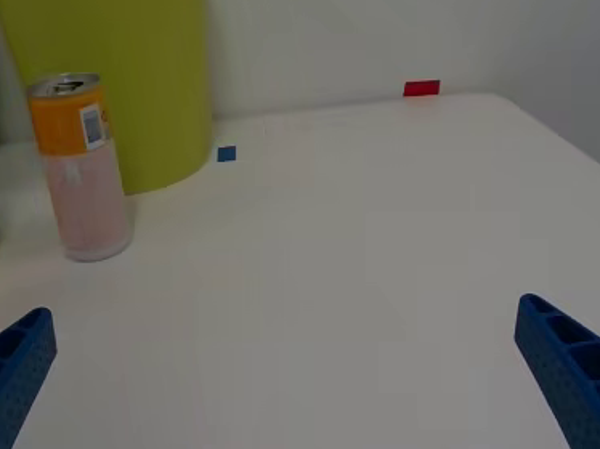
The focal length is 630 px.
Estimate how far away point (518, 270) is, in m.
0.428
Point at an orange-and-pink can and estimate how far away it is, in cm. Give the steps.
Position in the image: (79, 164)
Edge pixels: (59, 74), (103, 258)
Size in the image = sqrt((103 - 59)^2 + (258 - 74)^2) = 189 px
Real size: about 14.1 cm
Distance from the camera = focal length * real size / size in the image = 630 * 14.1 / 189 = 47.0 cm
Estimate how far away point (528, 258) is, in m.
0.439
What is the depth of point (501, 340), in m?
0.365
